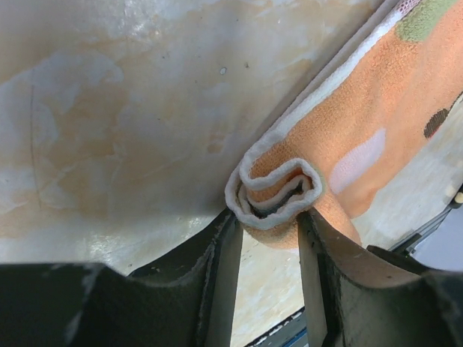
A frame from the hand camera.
Aligning the TCP with the orange towel at (345, 139) requires a shift to the right.
In camera coordinates, the orange towel at (345, 139) has a depth of 153 millimetres.
